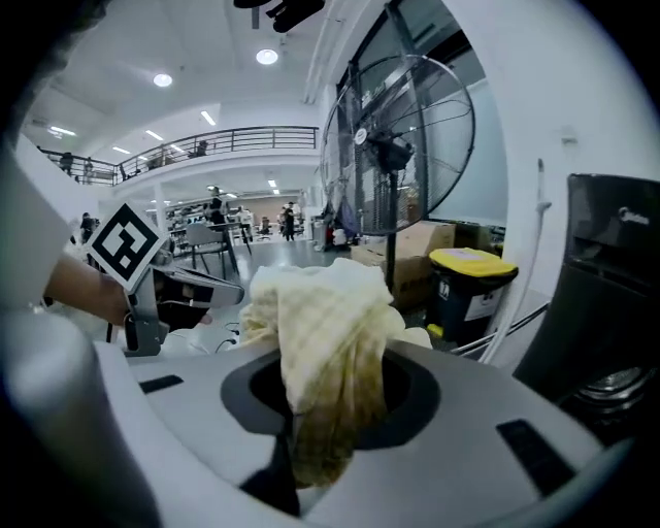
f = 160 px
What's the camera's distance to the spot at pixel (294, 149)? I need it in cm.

Approx. 438.6cm.

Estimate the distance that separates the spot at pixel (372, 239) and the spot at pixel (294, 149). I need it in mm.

Approx. 4691mm.

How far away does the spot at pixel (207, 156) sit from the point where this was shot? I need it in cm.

Approx. 364.0cm.

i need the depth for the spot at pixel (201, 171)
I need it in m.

Approx. 3.794m.

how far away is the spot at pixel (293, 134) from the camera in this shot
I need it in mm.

Approx. 4456mm.

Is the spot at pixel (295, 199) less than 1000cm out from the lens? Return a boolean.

True

